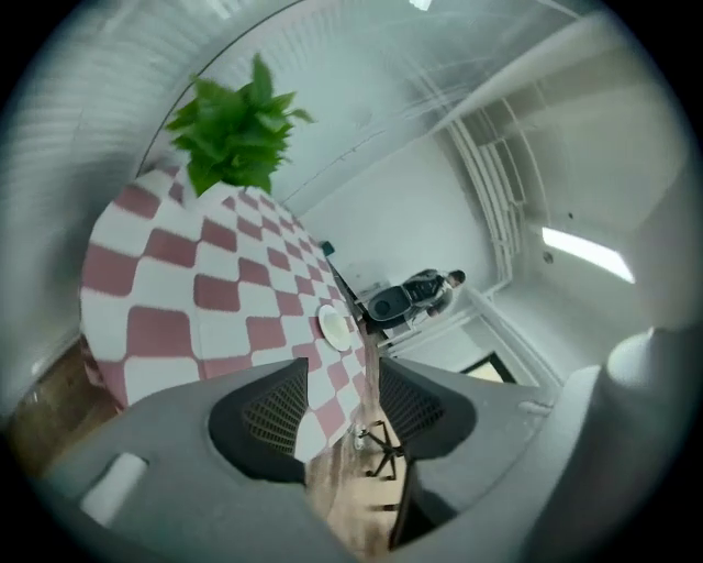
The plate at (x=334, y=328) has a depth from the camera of 516 mm.
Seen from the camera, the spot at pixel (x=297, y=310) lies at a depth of 413 mm.
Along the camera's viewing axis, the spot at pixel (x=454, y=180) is 2198 mm out.
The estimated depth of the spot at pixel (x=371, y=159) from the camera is 1775 mm.
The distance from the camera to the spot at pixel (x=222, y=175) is 206 mm.
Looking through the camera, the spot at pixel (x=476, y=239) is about 2596 mm away.
